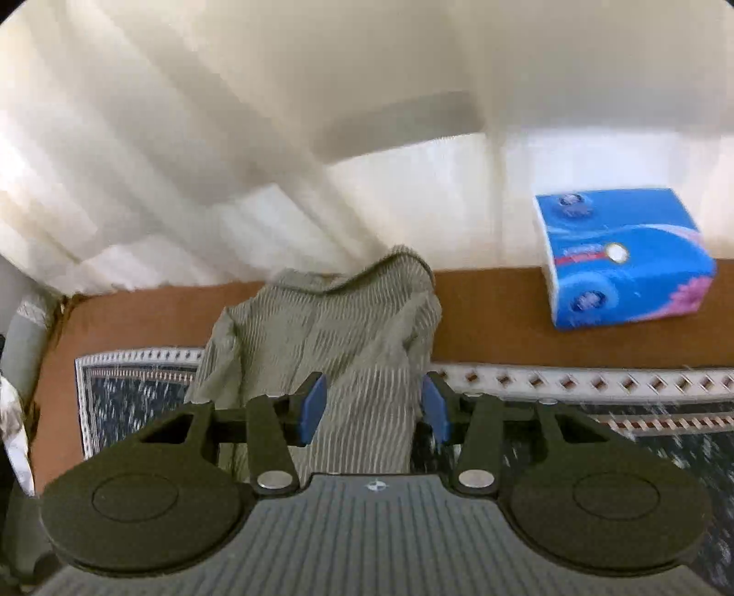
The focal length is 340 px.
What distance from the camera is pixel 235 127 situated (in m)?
0.215

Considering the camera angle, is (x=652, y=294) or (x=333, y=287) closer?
(x=652, y=294)

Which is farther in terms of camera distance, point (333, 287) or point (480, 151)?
point (333, 287)

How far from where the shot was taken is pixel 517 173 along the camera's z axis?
208 millimetres

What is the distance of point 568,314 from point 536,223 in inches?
2.92

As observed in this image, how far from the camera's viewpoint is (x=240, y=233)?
1.079 feet

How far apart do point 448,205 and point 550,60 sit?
137 mm

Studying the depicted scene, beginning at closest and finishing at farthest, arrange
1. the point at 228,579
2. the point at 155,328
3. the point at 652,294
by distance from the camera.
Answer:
the point at 228,579 → the point at 652,294 → the point at 155,328

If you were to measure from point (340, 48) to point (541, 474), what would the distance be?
215mm

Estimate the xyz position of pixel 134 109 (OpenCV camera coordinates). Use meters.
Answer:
(-0.202, -0.166, 0.197)

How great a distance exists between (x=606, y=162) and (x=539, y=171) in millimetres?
49

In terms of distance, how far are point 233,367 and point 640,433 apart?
1.043 ft

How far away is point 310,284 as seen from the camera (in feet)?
0.986

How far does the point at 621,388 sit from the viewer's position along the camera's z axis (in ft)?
0.604

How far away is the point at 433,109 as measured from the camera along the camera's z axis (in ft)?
0.602

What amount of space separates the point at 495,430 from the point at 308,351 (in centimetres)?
22.0

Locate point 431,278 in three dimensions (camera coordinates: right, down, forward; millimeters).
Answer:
(45, -23, 272)

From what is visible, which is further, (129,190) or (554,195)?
(129,190)

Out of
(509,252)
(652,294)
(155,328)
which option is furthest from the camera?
(155,328)

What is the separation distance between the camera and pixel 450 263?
0.993 ft

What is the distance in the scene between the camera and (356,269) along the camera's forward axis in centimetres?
33.4

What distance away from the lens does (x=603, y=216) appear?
18.9 centimetres

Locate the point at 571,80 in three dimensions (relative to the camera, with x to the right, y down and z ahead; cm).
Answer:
(10.9, -12.7, 13.7)
